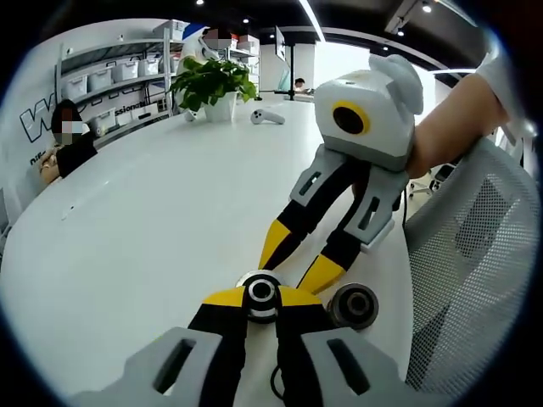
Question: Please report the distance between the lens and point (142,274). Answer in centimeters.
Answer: 14.3 cm

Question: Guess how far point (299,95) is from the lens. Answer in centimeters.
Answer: 304.1 cm

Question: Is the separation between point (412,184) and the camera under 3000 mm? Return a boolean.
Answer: true

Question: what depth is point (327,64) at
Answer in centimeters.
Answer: 361.6 cm

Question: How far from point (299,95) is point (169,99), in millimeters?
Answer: 2435 mm

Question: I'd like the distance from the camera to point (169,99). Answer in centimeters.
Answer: 177.4 cm

